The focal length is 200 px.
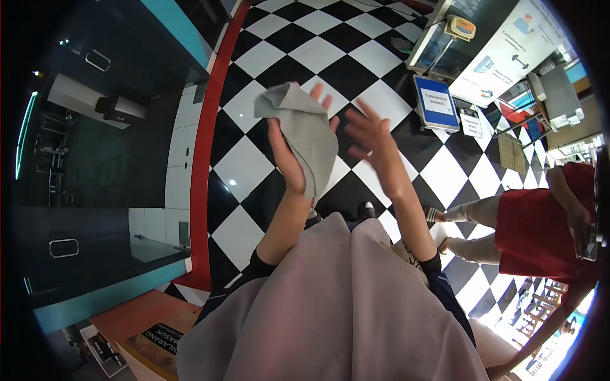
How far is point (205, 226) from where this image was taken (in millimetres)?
1459

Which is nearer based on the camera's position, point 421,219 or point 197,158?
point 421,219

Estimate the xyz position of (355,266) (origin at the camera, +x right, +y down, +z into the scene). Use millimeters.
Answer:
(60, 94, 244)

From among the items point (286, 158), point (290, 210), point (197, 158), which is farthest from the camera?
point (197, 158)

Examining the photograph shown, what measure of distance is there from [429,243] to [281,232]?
255 mm

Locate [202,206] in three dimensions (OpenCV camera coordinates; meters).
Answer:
(-0.909, 0.094, 1.478)

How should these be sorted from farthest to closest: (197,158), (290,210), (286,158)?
(197,158), (290,210), (286,158)

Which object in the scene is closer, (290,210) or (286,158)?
(286,158)

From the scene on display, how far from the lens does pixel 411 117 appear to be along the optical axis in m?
1.442

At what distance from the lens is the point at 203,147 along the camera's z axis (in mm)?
1480

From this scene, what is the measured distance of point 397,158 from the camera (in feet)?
0.723

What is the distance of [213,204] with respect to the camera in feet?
4.786

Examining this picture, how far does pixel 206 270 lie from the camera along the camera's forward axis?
1457mm

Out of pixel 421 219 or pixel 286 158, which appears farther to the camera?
pixel 421 219

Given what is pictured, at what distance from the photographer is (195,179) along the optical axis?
1486 mm

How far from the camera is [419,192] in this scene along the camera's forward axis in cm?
137.9

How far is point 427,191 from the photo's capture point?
1.352 metres

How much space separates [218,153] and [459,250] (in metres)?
1.930

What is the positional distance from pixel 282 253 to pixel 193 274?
1596mm

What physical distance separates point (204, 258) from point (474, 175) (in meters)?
2.497

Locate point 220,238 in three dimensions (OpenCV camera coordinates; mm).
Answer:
(-701, 334, 1383)

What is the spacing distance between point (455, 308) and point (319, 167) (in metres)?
0.305

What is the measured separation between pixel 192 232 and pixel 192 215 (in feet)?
0.503
